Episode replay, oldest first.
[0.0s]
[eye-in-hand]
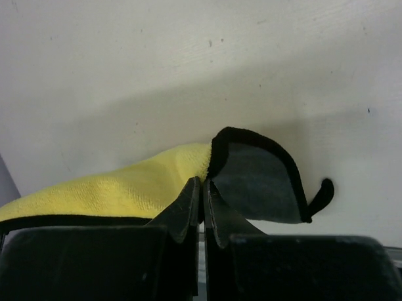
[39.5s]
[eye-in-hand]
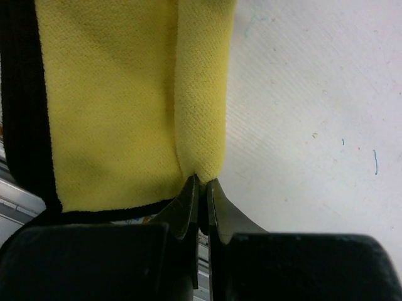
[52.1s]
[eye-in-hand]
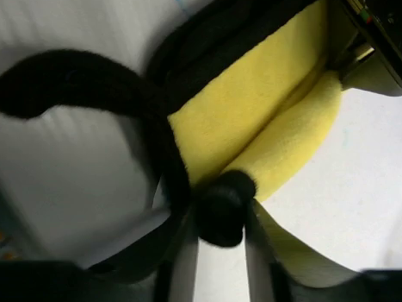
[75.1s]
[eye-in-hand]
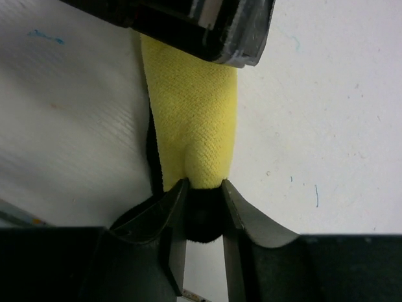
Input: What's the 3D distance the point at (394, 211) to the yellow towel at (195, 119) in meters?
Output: 0.356 m
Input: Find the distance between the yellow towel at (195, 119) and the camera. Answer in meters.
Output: 0.140 m
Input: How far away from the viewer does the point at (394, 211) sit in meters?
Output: 0.345 m
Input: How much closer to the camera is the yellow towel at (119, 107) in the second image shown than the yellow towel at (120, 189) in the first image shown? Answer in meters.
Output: 0.027 m
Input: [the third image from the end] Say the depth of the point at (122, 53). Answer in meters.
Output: 0.149 m
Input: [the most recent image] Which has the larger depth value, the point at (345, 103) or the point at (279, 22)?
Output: the point at (345, 103)
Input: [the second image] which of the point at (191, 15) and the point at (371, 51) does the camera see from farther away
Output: the point at (371, 51)
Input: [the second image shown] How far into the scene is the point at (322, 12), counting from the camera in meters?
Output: 0.190 m
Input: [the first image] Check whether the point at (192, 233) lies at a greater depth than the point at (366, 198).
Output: no
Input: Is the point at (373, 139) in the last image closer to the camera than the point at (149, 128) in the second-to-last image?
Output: no
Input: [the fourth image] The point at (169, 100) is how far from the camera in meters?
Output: 0.142 m
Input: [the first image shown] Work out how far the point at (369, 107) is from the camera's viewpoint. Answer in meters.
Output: 0.252 m
